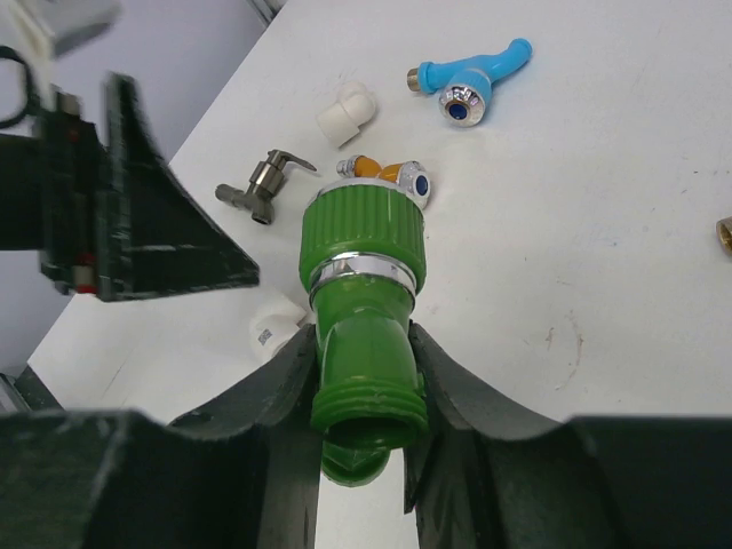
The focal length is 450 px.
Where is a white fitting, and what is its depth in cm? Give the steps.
Location: (355, 108)
Edges: (327, 137), (366, 90)
Span in the image = √((366 - 327)² + (137 - 90)²) = 61 px
Physical span ≈ 6.0 cm
Distance from the camera = focal length × physical span / span in the image = 450 × 6.0 / 61 = 44.3 cm
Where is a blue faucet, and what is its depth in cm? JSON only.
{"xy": [466, 79], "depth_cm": 35.0}
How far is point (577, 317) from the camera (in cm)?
25.5
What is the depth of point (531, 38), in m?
0.39
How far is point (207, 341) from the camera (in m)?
0.41
